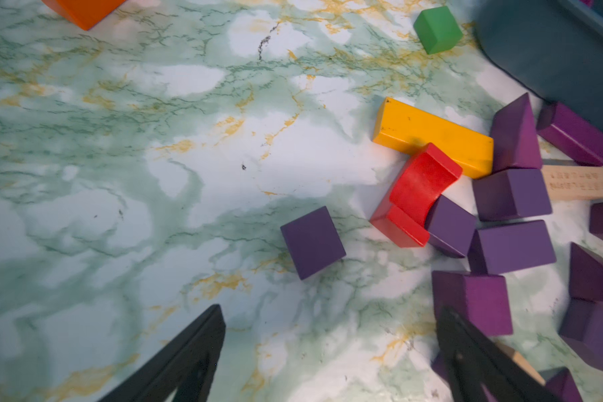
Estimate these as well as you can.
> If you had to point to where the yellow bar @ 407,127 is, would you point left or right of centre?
right
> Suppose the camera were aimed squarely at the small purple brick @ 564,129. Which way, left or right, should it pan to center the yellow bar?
left
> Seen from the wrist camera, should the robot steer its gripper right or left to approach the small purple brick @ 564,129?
right
